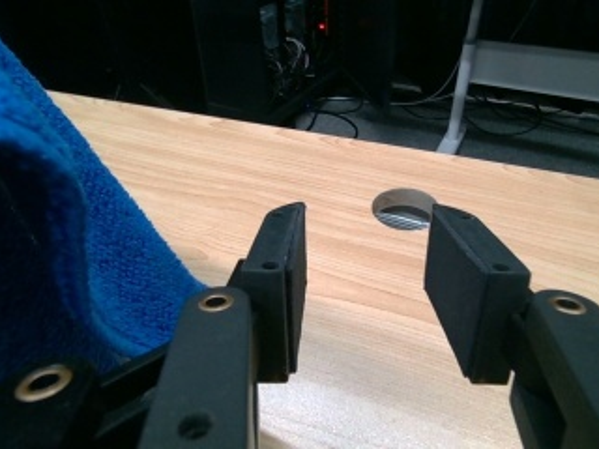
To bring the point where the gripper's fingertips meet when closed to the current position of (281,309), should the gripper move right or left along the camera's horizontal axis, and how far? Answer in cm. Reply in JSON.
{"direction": "left", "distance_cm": 2.2}

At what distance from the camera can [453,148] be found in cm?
145.6

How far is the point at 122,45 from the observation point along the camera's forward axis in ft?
4.246

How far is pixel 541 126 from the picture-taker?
158.8 centimetres

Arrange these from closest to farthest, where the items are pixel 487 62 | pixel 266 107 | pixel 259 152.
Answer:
pixel 259 152 → pixel 487 62 → pixel 266 107

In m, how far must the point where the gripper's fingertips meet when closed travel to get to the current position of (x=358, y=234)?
0.170

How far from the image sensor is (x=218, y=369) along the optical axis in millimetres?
59

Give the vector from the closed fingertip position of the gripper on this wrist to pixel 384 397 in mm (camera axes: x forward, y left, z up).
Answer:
(80, -22, -74)

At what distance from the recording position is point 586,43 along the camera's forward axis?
1.414m

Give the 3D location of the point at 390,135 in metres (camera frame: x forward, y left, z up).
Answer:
(1.634, -0.373, 0.363)

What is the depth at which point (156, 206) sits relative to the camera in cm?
32.7

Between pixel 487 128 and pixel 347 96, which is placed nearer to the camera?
pixel 487 128

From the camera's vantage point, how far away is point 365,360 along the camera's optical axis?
8.15 inches

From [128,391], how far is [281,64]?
5.495 ft

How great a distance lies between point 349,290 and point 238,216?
0.358 feet

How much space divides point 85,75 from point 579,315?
1638 mm

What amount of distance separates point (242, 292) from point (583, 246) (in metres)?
0.262

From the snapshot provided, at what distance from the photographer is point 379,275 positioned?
249 mm

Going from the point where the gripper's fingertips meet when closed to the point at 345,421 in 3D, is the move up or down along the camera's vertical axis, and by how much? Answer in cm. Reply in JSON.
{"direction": "down", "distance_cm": 8.2}

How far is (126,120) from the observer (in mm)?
450

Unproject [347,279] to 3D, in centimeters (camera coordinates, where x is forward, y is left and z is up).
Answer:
(25.0, -3.0, -3.4)

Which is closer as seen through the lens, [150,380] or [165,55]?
[150,380]

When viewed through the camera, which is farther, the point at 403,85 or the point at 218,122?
the point at 403,85

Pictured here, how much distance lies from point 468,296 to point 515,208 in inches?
9.44

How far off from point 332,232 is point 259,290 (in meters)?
0.206

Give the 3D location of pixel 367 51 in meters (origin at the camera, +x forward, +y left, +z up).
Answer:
(1.543, -0.265, 0.667)

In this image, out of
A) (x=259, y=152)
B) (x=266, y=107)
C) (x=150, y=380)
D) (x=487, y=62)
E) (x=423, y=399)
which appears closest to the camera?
(x=150, y=380)
